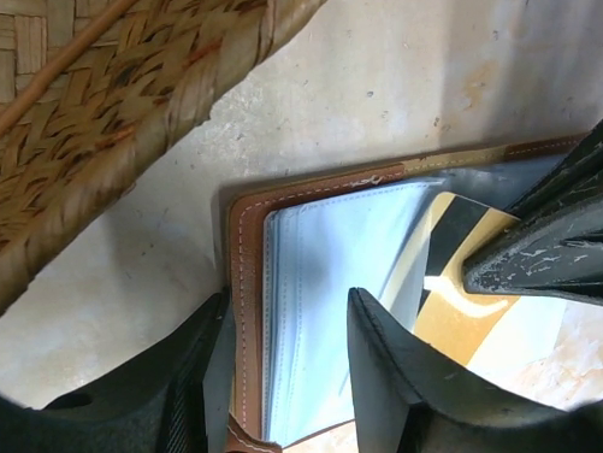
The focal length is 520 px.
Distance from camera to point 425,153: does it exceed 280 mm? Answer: no
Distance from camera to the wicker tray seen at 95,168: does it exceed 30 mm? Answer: yes
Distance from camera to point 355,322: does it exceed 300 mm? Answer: no
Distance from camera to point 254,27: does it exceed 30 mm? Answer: yes
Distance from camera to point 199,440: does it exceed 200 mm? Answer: no
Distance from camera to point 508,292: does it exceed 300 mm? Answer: no
